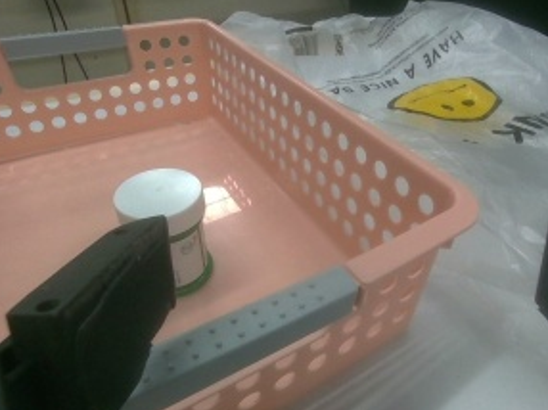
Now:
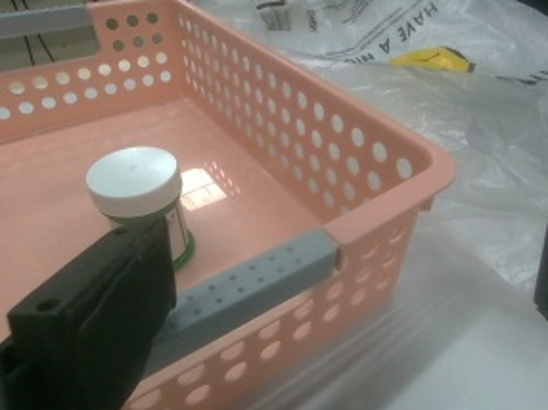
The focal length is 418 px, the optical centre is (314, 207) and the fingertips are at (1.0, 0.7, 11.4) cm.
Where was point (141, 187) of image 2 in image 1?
[166, 209]
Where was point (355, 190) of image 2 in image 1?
[375, 222]
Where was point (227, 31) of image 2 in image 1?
[255, 57]
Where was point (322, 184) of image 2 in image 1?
[343, 213]
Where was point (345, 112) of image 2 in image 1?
[369, 144]
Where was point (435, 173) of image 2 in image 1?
[458, 213]
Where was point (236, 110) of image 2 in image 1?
[260, 133]
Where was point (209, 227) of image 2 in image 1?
[228, 248]
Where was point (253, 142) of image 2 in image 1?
[275, 166]
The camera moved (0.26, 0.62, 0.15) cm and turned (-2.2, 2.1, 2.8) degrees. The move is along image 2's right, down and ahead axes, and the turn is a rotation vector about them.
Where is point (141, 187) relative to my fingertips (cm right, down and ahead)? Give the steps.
Match in image 1: (166, 209)
Lens distortion: small
Without the rotation = (166, 209) rotated by (2.2, -2.1, -2.8) degrees = (148, 201)
Disparity in y = 201 - 187 = 14 px
Pixels from centre = 201 - 207 = -6 px
Depth = (focal length * move down - pixels from centre * move ahead) / disparity = (418 * 0.62 - (-6) * 0.15) / 14 = (259.16 - (-0.9)) / 14 = 260.06 / 14 = 18.6 cm
Right of the camera = (x - centre x) * depth / focal length = (141 - 314) * 18.6 / 418 = -7.7 cm
Down from the camera = (y - centre y) * depth / focal length = (187 - 207) * 18.6 / 418 = -0.9 cm
Offset = (right, down, depth) - fingertips = (-7.7, -0.9, 18.6) - (1.0, 0.7, 11.4) = (-8.7, -1.6, 7.2) cm
Between the fingers? no
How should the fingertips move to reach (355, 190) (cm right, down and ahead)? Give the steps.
Match in image 1: (375, 222)
Lens distortion: small
Without the rotation = (375, 222) rotated by (2.2, -2.1, -2.8) degrees = (360, 203)
Disparity in y = 203 - 190 = 13 px
Pixels from centre = 203 - 207 = -4 px
Depth = (focal length * move down - pixels from centre * move ahead) / disparity = (418 * 0.62 - (-4) * 0.15) / 13 = (259.16 - (-0.6)) / 13 = 259.76 / 13 = 20.0 cm
Right of the camera = (x - centre x) * depth / focal length = (355 - 314) * 20.0 / 418 = 2.0 cm
Down from the camera = (y - centre y) * depth / focal length = (190 - 207) * 20.0 / 418 = -0.8 cm
Offset = (right, down, depth) - fingertips = (2.0, -0.8, 20.0) - (1.0, 0.7, 11.4) = (1.0, -1.5, 8.6) cm
Between the fingers? no
